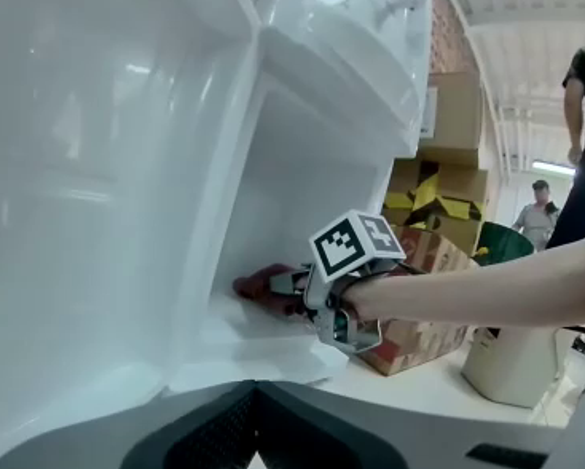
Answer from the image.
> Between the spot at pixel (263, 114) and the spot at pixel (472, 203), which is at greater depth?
The spot at pixel (472, 203).
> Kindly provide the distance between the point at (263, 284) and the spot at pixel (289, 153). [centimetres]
22.9 centimetres.
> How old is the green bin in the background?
The photo can't show how old the green bin is.
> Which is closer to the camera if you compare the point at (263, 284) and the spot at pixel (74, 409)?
The spot at pixel (74, 409).
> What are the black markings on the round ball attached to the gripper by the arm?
It's a cube, not a ball.
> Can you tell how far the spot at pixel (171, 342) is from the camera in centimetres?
17.6 centimetres.
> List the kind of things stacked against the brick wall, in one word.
Boxes
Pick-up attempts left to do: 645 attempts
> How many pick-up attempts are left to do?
There are 645 attempts left to do.
